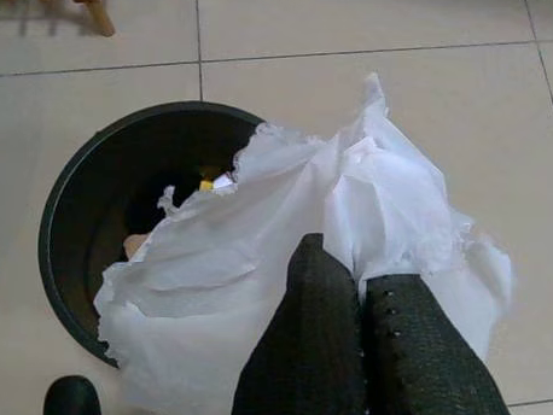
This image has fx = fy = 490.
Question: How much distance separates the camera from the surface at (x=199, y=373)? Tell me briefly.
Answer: About 135 mm from the camera.

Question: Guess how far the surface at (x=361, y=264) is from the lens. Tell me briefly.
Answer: Approximately 82 mm.

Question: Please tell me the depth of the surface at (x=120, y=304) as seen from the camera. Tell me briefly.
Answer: Approximately 158 mm.

